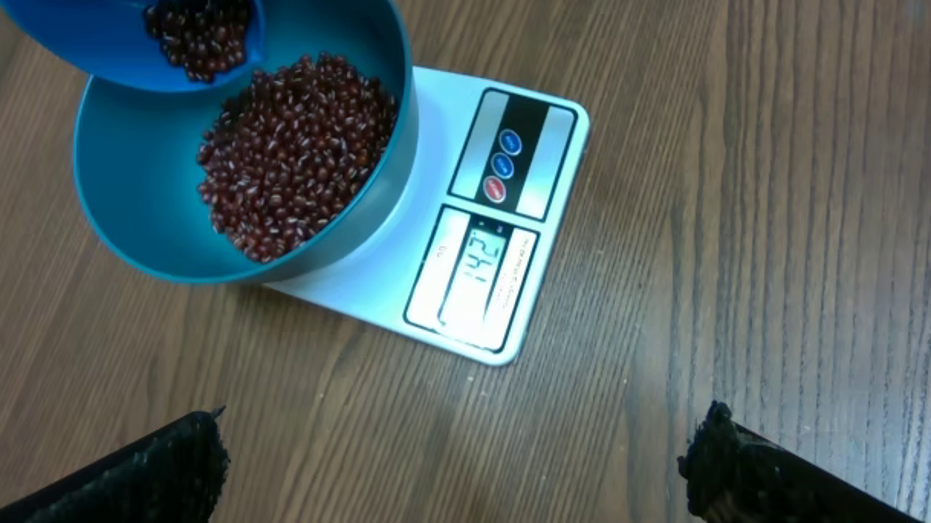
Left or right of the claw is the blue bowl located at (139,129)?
left
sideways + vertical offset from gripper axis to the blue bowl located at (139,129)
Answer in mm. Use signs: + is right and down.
(-171, -23)
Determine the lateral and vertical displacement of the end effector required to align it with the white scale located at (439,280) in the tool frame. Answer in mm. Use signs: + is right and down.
(-14, 52)
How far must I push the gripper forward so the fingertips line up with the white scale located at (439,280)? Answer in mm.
165
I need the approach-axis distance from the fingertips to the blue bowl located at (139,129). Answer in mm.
191
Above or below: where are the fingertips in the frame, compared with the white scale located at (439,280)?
below
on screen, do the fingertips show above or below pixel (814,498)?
above
